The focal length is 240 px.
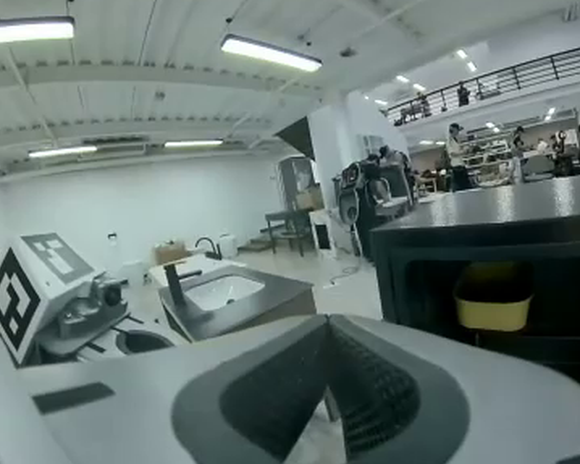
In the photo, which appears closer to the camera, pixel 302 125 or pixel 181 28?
pixel 181 28

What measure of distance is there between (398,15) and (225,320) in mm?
3114

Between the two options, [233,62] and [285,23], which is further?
[233,62]

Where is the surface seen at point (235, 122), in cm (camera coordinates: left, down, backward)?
(112.1, -209.2, -446.1)

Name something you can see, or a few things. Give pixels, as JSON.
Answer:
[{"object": "fridge", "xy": [579, 204]}]

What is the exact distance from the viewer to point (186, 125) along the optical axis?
4.012 m

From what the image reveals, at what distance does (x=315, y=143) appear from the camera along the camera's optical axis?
4.277 metres

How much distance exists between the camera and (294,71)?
2981 mm

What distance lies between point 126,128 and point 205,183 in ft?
6.621

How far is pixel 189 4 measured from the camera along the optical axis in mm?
1504

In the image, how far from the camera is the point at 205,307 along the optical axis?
983 millimetres

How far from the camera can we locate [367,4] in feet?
5.277

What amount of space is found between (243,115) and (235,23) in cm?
249.7

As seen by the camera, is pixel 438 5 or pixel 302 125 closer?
pixel 438 5

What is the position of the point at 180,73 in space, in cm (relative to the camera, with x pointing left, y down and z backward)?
(138.5, -181.7, -248.8)

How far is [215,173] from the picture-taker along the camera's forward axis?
529.3 cm

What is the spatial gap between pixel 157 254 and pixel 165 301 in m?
4.084

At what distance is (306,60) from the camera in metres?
2.205
